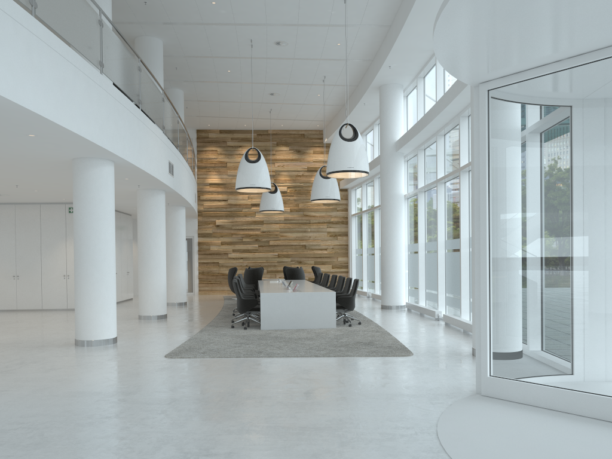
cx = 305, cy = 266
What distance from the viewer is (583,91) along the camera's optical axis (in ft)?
15.0

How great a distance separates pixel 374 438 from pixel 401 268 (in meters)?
10.7

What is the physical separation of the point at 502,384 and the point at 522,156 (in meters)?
2.19

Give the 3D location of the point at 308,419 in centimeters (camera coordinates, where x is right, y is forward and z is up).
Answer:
(2, 460, -133)

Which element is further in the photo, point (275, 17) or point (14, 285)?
point (14, 285)

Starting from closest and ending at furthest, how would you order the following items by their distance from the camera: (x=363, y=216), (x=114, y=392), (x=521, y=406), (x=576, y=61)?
(x=576, y=61) < (x=521, y=406) < (x=114, y=392) < (x=363, y=216)

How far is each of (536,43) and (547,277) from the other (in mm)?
2011

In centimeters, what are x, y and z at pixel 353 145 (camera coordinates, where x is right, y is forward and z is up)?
(93, 1040, 237)

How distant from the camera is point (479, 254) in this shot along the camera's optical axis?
5.37 metres

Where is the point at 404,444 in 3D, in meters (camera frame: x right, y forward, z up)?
(0.74, 3.96, -1.33)

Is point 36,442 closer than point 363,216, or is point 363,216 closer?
point 36,442

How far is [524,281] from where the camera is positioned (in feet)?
16.4

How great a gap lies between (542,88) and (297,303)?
6559 mm

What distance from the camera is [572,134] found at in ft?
15.3

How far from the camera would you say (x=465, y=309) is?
10622 mm

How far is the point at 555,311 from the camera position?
479cm

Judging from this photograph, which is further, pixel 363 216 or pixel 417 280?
pixel 363 216

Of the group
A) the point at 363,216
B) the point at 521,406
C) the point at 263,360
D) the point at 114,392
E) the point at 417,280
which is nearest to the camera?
the point at 521,406

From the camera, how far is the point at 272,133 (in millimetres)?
21619

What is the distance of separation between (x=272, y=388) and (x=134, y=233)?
56.4 feet

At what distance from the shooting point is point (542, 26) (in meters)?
3.99

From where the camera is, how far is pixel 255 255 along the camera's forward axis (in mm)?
21648

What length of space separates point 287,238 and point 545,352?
56.5ft
